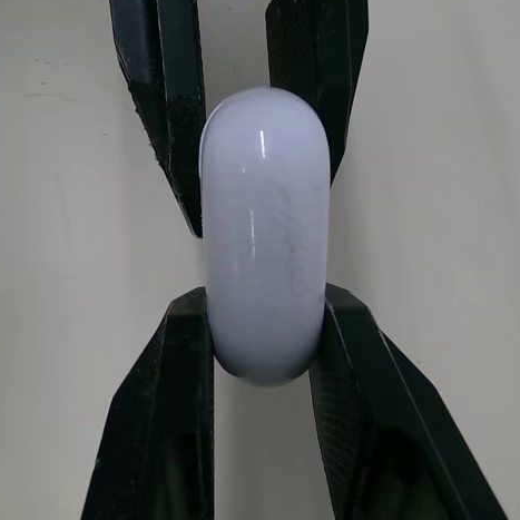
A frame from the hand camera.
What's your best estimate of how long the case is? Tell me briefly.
Maybe 5.1 cm.

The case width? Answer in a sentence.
It measures about 2.1 cm.

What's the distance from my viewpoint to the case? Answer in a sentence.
It's roughly 6.7 cm from the lens.

